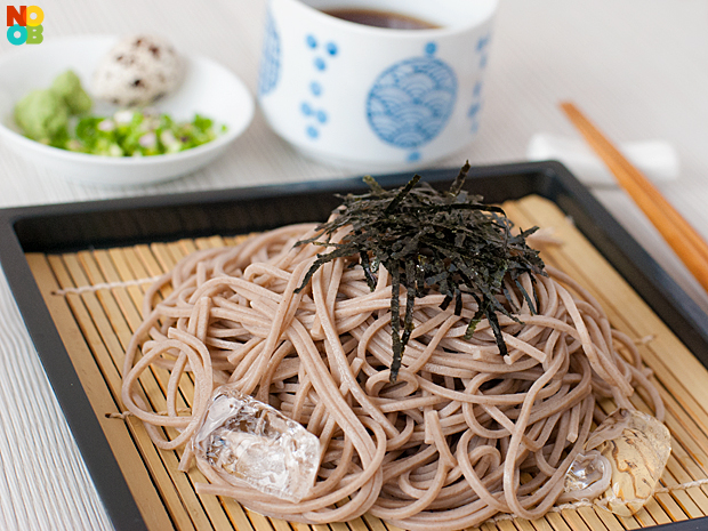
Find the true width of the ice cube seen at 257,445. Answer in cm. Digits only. 2.0
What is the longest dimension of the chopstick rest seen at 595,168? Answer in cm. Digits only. 5.2
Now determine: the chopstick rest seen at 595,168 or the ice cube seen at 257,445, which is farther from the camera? chopstick rest
